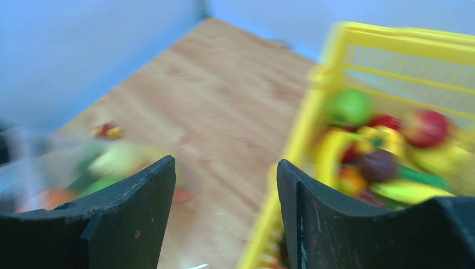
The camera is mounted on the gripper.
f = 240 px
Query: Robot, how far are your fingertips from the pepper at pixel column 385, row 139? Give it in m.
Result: 0.378
